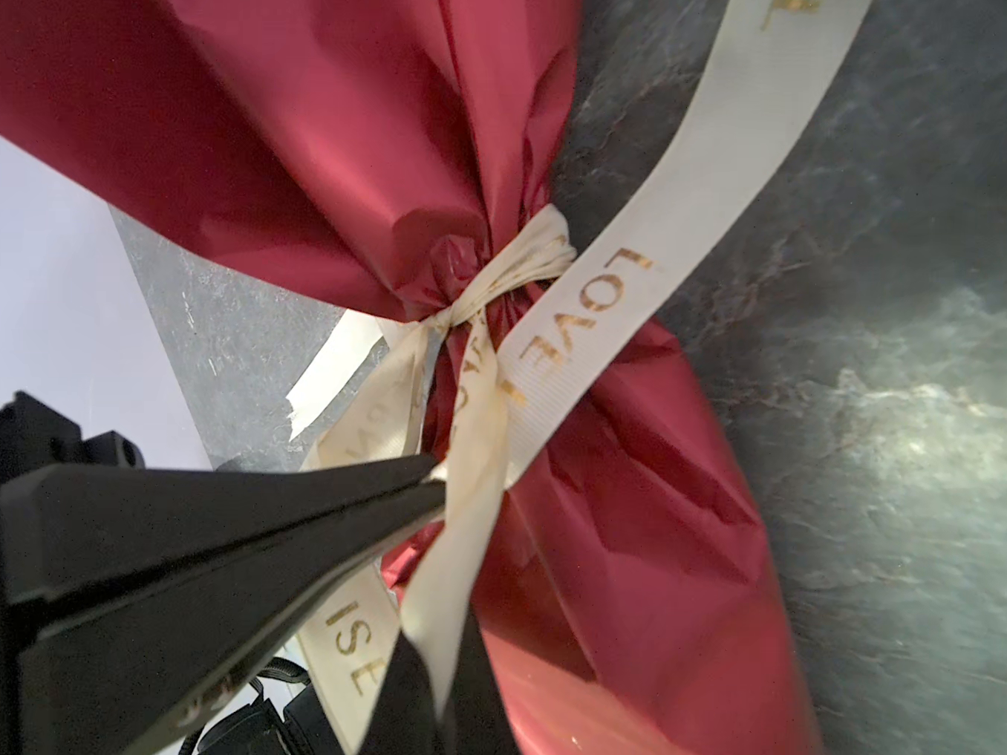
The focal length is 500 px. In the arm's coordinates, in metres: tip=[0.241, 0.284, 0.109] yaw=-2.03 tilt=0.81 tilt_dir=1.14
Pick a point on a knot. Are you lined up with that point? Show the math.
Knot: at (526, 263)
Going straight down, the gripper lands at: (657, 399)
Error right in the image ≈ -0.025 m
Error up in the image ≈ 0.044 m
Image right, in the arm's axes = (cos(yaw), sin(yaw)) = (cos(-2.03), sin(-2.03)) = (-0.443, -0.896)
Image up, in the arm's axes = (-sin(yaw), cos(yaw)) = (0.896, -0.443)
Move = error right * image right + error up * image up = -0.025 * (-0.443, -0.896) + 0.044 * (0.896, -0.443) = (0.050, 0.003) m
Goal = tip + move = (0.241, 0.284) + (0.050, 0.003) = (0.291, 0.287) m
Distance to move = sqrt(0.050^2 + 0.003^2) = 0.050 m
Lined up (within 0.02 m)? 0.050 >= 0.02, so no
